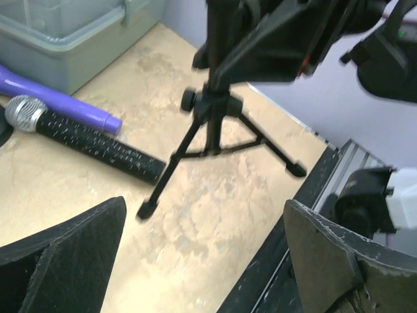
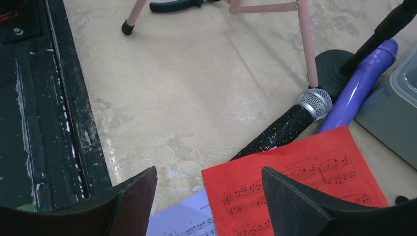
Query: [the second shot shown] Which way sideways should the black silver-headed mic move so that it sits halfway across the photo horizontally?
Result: left
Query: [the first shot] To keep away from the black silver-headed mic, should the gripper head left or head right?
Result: right
